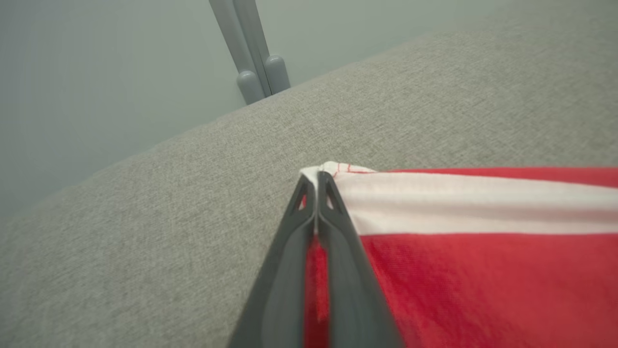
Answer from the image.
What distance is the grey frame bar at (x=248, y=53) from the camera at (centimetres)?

42.6

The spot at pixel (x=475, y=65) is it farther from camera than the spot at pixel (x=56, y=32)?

No

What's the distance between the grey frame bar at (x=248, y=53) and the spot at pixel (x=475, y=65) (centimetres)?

36.7

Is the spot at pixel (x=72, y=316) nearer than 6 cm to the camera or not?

No

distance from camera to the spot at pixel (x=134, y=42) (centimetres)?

33.4

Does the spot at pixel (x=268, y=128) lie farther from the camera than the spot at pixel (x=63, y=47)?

No

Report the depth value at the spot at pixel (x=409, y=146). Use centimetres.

13.0

